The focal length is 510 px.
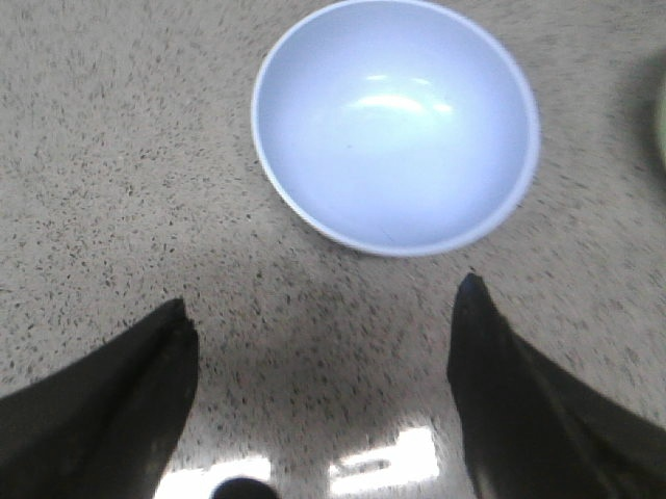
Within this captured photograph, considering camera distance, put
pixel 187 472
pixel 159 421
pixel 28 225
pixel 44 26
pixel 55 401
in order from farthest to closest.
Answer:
pixel 44 26 > pixel 28 225 > pixel 187 472 > pixel 159 421 > pixel 55 401

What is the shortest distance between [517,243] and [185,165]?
0.614 feet

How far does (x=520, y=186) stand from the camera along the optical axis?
22.8 centimetres

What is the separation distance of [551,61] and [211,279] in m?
0.24

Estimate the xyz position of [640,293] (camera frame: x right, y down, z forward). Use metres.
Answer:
(0.162, 0.036, 0.273)

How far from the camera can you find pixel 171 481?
23.4cm

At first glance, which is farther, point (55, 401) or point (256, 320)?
point (256, 320)

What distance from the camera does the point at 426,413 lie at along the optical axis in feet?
0.82

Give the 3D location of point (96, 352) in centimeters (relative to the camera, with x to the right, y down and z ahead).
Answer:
(-3.9, 2.1, 8.5)

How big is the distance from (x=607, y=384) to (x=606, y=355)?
0.047ft

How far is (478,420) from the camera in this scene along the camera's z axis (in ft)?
0.32

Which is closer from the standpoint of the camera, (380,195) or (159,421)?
(159,421)

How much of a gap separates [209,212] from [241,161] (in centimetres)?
3.5

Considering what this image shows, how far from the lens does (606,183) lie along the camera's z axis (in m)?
0.29

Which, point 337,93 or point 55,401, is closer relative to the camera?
point 55,401

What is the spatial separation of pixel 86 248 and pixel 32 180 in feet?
0.17

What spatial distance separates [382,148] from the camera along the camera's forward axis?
290mm

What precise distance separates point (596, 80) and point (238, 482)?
0.30 metres

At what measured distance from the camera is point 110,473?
0.08 m

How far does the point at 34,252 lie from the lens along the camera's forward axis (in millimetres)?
264

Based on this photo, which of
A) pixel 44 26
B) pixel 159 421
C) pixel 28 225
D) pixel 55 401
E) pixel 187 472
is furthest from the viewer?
pixel 44 26

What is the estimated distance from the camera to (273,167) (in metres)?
0.23

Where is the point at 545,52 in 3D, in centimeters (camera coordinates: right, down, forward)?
(13.1, -10.8, 31.9)
